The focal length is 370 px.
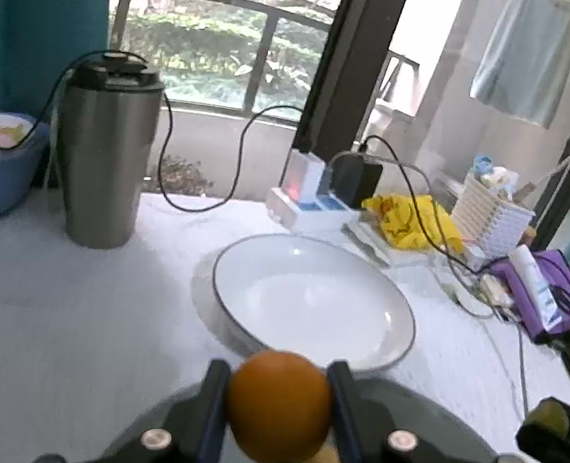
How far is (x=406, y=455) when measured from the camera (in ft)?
0.212

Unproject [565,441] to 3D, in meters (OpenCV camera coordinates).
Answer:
(0.142, 0.097, 0.118)

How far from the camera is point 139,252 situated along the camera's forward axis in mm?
324

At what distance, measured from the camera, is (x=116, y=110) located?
0.815ft

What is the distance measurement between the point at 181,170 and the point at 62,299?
1527 millimetres

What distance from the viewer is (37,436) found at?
146mm

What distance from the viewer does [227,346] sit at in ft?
0.853

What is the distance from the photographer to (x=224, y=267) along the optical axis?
0.302 meters

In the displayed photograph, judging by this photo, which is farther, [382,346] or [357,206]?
[357,206]

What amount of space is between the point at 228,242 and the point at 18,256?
21.4 centimetres

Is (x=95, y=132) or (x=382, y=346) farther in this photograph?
(x=382, y=346)

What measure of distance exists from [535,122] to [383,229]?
1390 mm

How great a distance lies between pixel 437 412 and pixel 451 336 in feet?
0.385

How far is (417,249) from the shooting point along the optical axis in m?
0.450

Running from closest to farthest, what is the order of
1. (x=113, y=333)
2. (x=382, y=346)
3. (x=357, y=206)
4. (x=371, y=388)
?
1. (x=113, y=333)
2. (x=371, y=388)
3. (x=382, y=346)
4. (x=357, y=206)

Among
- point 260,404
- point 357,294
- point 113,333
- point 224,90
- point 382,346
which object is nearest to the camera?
point 260,404

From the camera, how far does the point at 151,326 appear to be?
253 mm

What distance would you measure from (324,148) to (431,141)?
190.3cm

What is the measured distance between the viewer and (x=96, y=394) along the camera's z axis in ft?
0.612

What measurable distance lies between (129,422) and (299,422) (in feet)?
0.476

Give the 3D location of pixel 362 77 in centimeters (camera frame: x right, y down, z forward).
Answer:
(11.3, -22.9, 49.7)

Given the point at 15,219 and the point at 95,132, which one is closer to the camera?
the point at 95,132

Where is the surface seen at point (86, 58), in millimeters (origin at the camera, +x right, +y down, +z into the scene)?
(-161, -150, 248)
